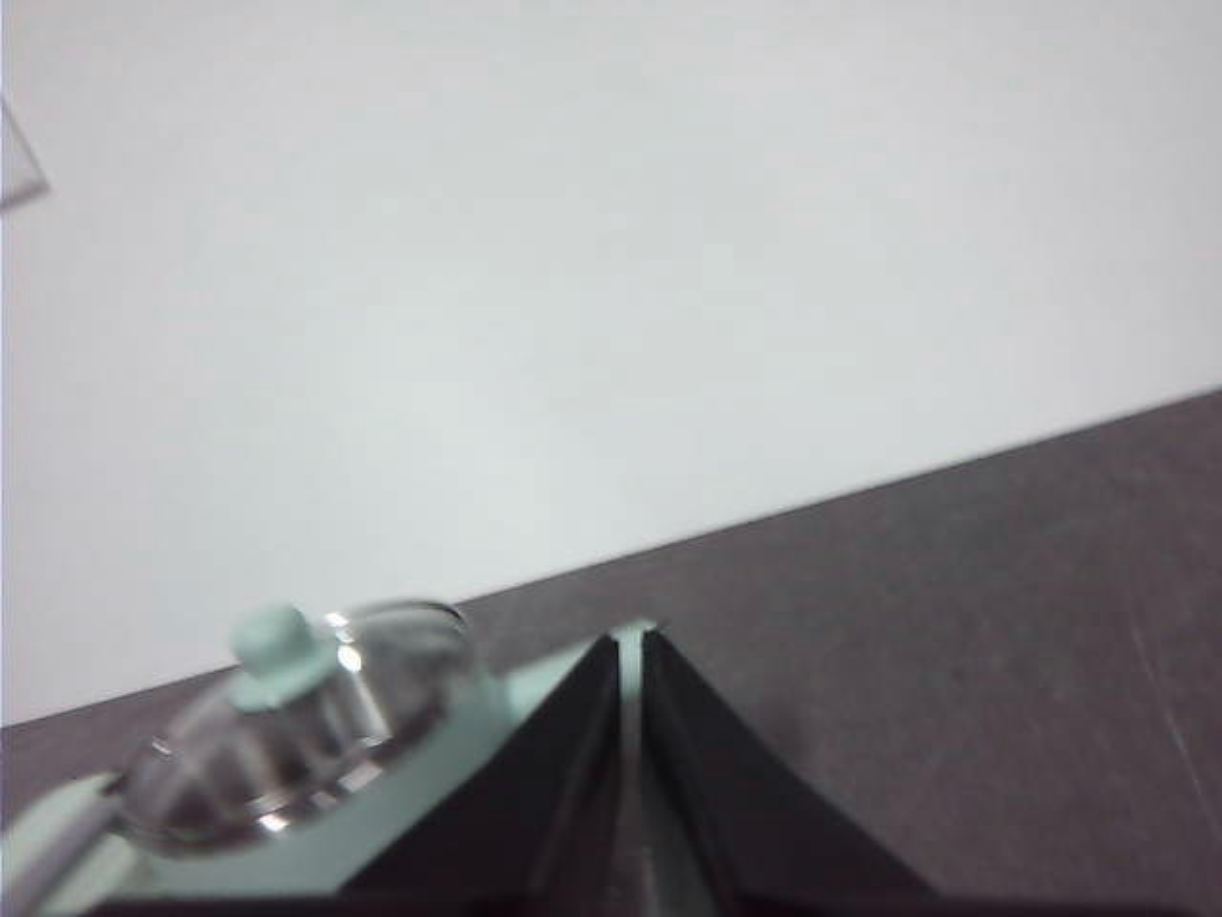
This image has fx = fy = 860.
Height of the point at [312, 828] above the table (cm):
13
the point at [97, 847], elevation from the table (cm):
11
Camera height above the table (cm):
30
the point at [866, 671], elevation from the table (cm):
0
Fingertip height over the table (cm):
24
